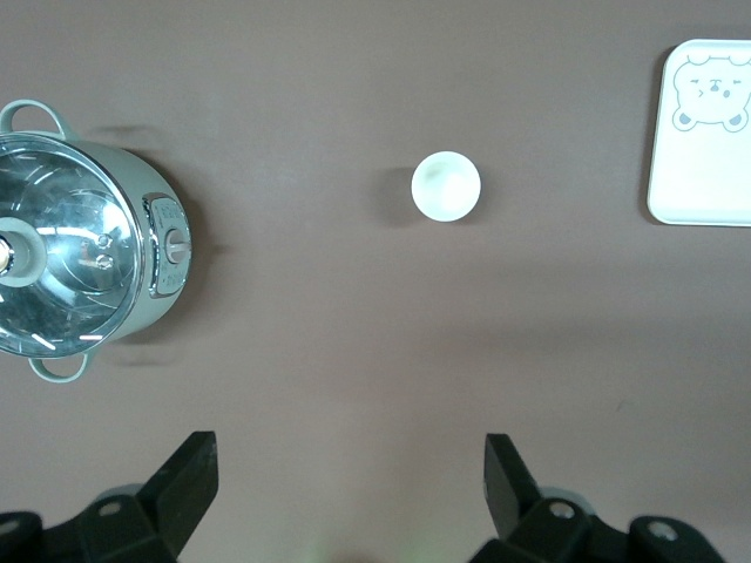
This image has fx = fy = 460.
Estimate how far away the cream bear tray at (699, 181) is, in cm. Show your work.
Real span ≈ 22.2 cm
Edges: (699, 40), (699, 224)
Span in pixels = 224 − 40 = 184 px
Distance from the camera = focal length × real span / span in pixels = 460 × 22.2 / 184 = 55.5 cm
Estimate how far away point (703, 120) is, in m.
0.563
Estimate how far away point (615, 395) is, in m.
0.629
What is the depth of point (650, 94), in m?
0.563
